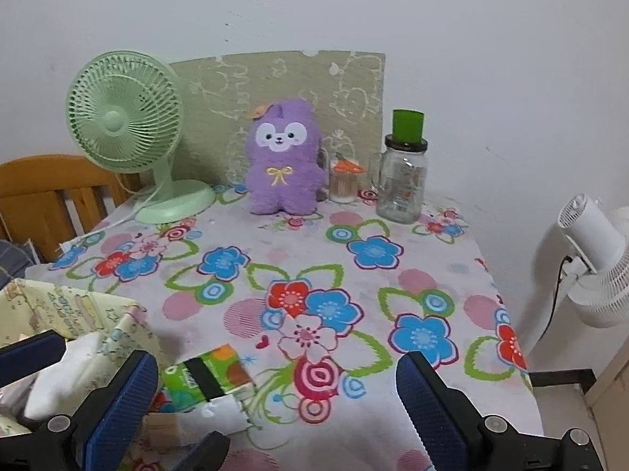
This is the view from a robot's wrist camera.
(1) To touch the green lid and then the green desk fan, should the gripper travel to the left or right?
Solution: left
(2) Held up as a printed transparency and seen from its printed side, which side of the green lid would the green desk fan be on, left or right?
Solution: left
